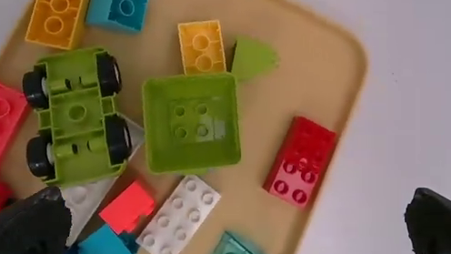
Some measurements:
[request] Quick one: in the hand's frame, is the orange block @ column 60, row 4 up or down from the tool line, and how far? Answer in m. Reply in plain English.
[reply] According to the wrist camera, the orange block @ column 60, row 4 sits relative to the claw's center line at 0.007 m up.
[request] Where does the smaller yellow-orange block @ column 203, row 48 sit laterally compared with the fingertips? Answer in m. Reply in plain English.
[reply] Laterally, the smaller yellow-orange block @ column 203, row 48 lies away from the gripper tips by 0.024 m left.
[request] how far in front of the tool tip is the orange block @ column 60, row 4, along the approach
Answer in m. Reply in plain English.
[reply] The along-axis distance from the fingertips to the orange block @ column 60, row 4 works out to 0.192 m.
[request] L/R offset to the orange block @ column 60, row 4 from the tips? Answer in m. Reply in plain English.
[reply] Seen from the wrist camera, the orange block @ column 60, row 4 is offset from the fingertips by 0.130 m left.
[request] For alignment with the red block @ column 299, row 162, is a rightward move of the end effector required? True or false?
[reply] true
[request] What's the forward offset of the smaller yellow-orange block @ column 203, row 48 from the fingertips along the tool axis? Answer in m. Reply in plain English.
[reply] To be level with the smaller yellow-orange block @ column 203, row 48, the gripper must still advance 0.186 m.
